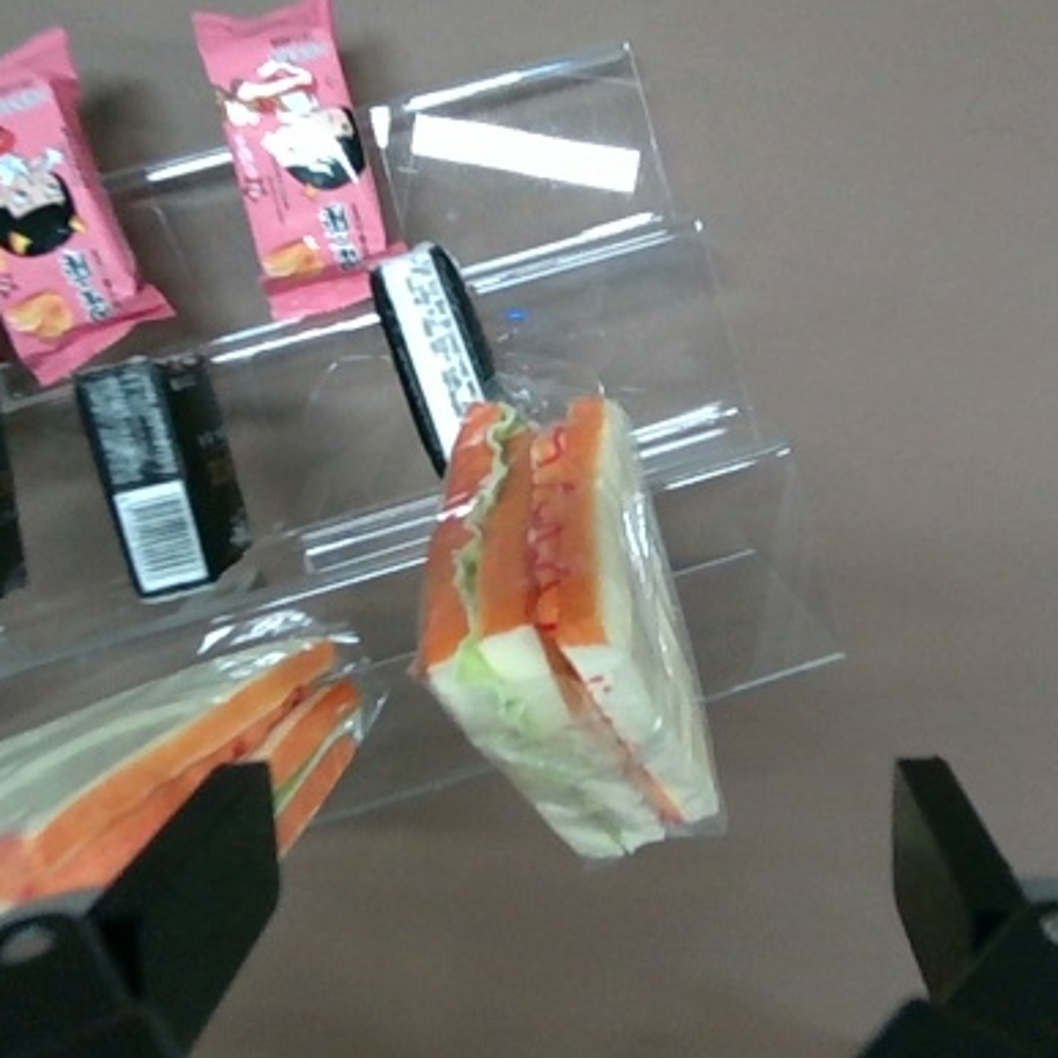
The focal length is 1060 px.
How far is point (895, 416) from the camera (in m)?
0.50
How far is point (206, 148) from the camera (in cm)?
45.3
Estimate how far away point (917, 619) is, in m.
0.51
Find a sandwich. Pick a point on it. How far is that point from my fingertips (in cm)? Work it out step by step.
Where the fingertips would meet: at (593, 770), depth ~ 15.5 cm
Sandwich: at (564, 611), depth ~ 23.3 cm
Ahead = object depth - fingertip depth = 23.3 - 15.5 = 7.8 cm
Right of the fingertips ~ -1.1 cm
Down from the fingertips ~ -0.9 cm
Distance = sqrt(ahead**2 + right**2 + down**2) = sqrt(7.8**2 + (-1.1)**2 + (-0.9)**2) = 7.9 cm
